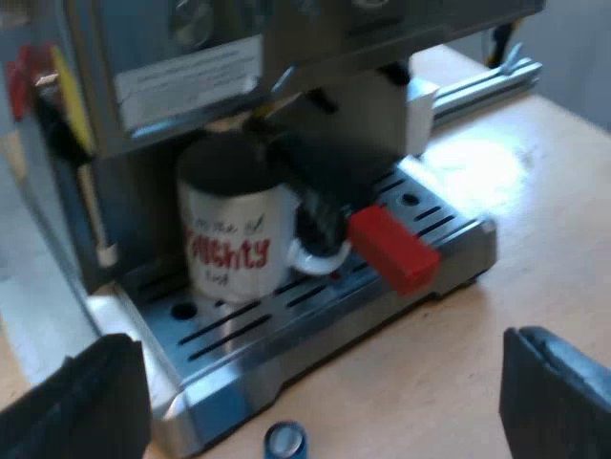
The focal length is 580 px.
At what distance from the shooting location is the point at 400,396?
0.43 metres

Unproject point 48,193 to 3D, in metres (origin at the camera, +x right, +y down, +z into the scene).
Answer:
(-0.187, -0.036, 0.413)

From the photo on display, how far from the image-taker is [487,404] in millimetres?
428

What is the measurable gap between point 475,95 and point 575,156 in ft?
0.46

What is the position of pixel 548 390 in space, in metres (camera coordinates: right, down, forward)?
(0.040, 0.025, 0.098)

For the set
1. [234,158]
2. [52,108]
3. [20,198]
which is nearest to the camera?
[52,108]

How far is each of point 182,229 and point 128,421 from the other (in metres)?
0.30

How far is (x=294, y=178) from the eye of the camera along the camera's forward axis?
0.30m

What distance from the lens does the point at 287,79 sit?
0.29 meters

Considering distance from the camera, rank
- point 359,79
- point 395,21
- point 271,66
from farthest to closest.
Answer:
point 359,79 → point 395,21 → point 271,66

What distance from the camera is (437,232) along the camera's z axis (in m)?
0.48

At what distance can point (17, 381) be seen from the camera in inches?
16.99

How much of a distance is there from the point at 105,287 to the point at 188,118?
209 mm

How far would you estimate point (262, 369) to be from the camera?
1.267 ft

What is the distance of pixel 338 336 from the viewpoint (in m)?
0.43

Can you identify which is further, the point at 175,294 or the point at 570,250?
the point at 570,250

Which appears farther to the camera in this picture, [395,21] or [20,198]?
[20,198]

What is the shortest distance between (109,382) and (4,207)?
0.47 meters

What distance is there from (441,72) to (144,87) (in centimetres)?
65.7

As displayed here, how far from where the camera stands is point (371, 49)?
31.2 centimetres

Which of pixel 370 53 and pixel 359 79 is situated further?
pixel 359 79

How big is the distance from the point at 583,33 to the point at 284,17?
1393 mm

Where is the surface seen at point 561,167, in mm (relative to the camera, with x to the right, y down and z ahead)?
(280, -86, 657)
